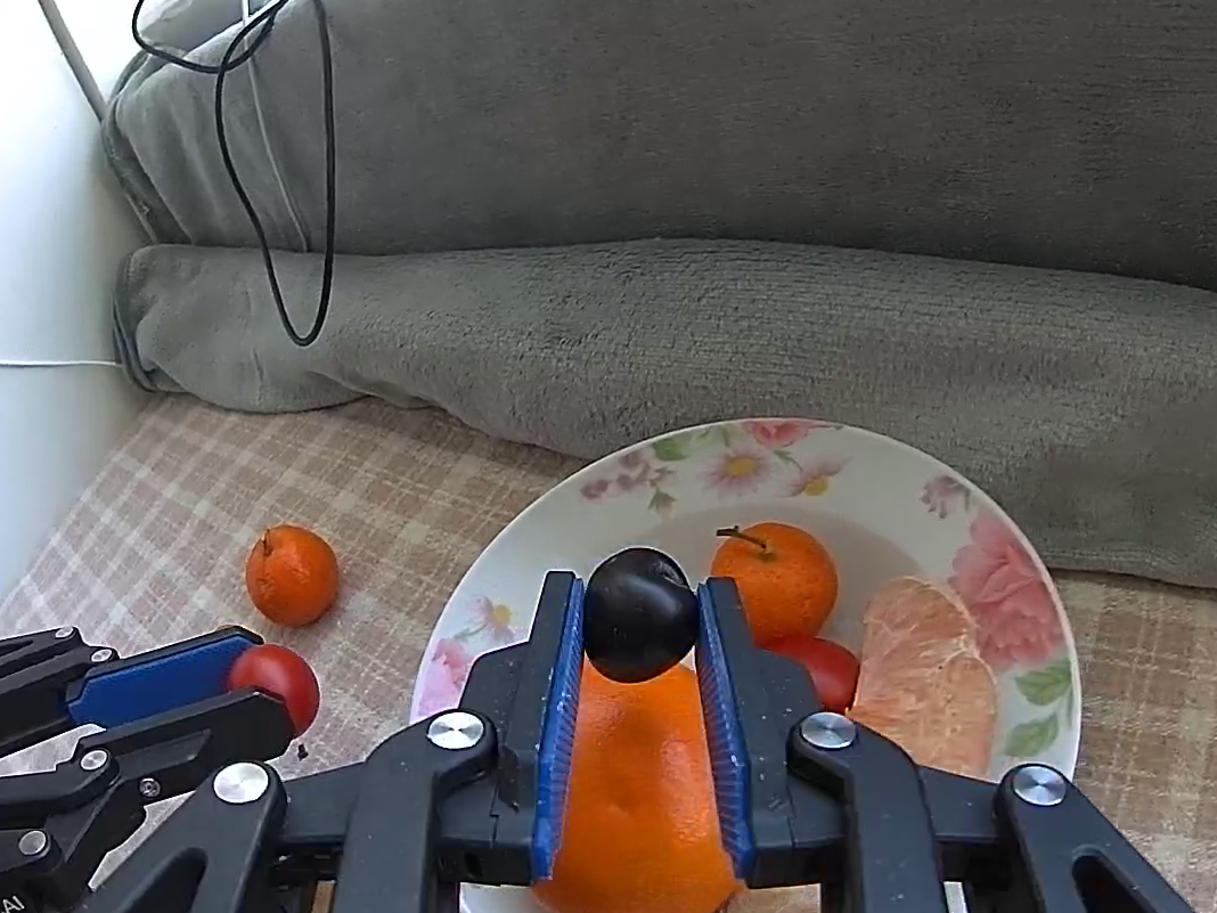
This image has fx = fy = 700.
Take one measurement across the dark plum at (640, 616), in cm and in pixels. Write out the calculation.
True span ≈ 2.4 cm
Edge pixels: (640, 548), (640, 683)
Span in pixels = 683 - 548 = 135 px
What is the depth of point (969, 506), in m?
0.181
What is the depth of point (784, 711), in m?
0.084
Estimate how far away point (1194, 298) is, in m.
0.148
